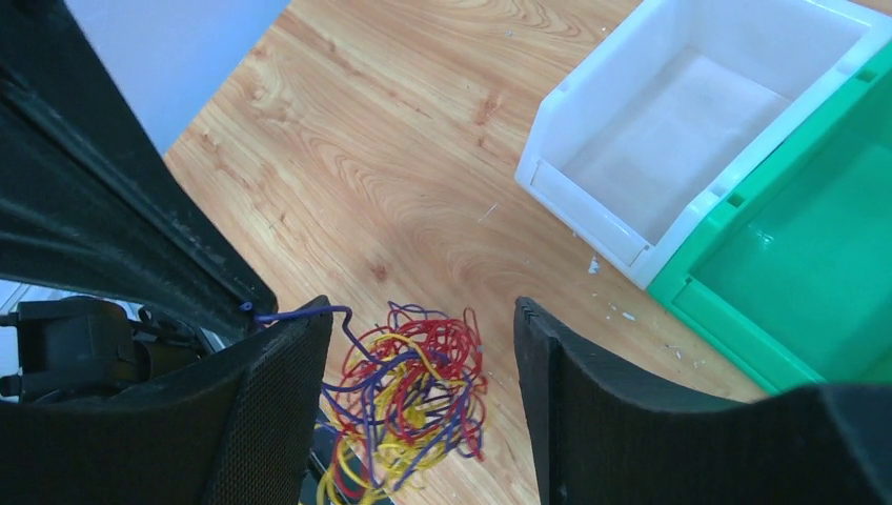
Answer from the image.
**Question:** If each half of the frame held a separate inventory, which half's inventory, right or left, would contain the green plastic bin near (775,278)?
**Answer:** Right

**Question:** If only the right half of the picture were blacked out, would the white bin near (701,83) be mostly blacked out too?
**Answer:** Yes

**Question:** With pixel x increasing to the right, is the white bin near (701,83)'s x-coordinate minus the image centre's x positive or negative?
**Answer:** Positive

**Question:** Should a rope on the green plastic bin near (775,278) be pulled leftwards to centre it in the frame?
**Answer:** Yes

